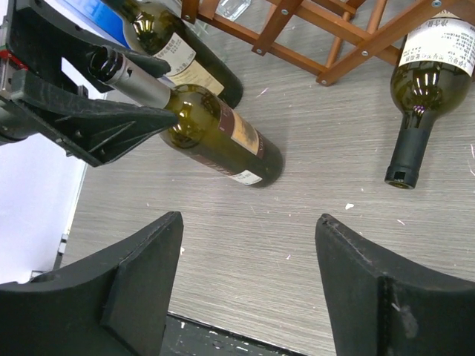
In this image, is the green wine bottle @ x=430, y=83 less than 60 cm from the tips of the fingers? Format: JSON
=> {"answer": true}
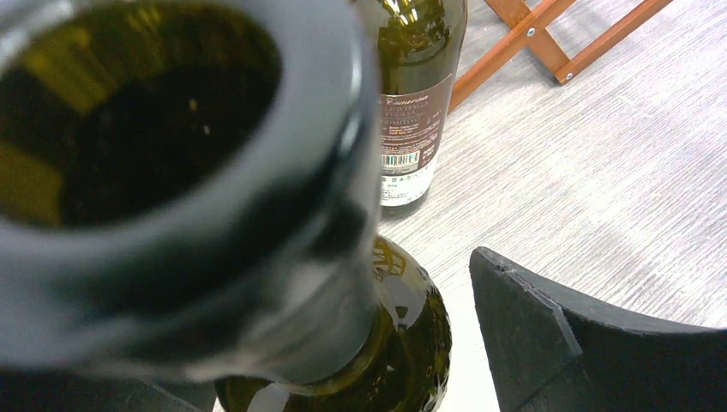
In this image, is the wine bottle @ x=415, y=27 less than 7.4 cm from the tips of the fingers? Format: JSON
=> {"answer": false}
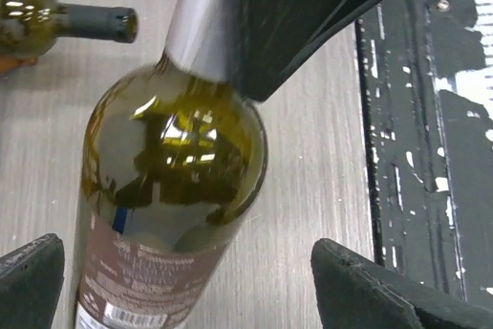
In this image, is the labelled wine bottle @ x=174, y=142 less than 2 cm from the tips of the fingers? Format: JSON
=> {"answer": false}
